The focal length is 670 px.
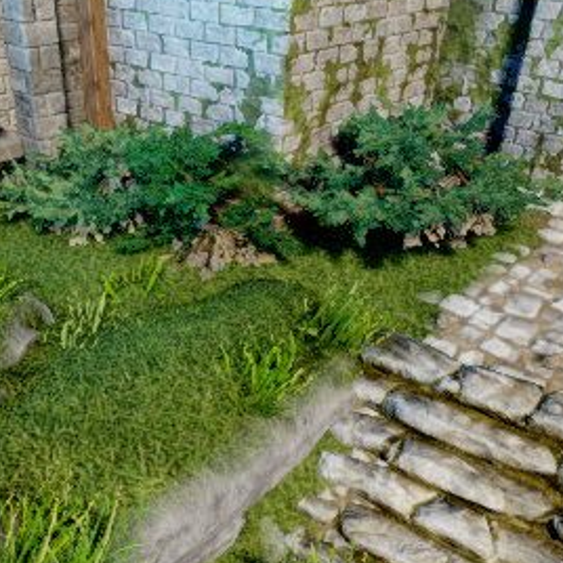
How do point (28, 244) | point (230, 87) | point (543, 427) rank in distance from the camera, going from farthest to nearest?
1. point (230, 87)
2. point (28, 244)
3. point (543, 427)

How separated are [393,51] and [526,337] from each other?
3.76 metres

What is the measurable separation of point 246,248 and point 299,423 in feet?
8.11

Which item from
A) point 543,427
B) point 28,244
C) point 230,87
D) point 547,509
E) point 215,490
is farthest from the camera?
point 230,87

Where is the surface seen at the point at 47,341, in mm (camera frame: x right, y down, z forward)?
(-2023, 530, 5571)

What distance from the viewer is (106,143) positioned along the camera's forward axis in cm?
778

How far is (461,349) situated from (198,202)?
2.85m

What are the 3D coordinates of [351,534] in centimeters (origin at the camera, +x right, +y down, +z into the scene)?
(55, 204, 521)

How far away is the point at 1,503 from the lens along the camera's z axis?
3462mm

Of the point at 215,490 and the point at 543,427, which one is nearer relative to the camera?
the point at 215,490

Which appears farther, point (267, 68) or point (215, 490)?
point (267, 68)

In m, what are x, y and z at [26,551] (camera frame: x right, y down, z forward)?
(-1.49, 1.57, 3.61)

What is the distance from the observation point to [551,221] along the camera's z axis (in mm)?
8188

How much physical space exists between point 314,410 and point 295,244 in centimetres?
192

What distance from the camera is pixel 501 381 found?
5846 mm

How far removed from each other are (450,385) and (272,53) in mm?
3596

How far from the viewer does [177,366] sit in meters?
5.19

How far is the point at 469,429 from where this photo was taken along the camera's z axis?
18.2ft

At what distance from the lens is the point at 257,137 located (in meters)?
7.03

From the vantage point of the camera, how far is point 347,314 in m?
5.84

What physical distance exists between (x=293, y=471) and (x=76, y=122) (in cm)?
542

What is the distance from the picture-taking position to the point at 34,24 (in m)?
7.35
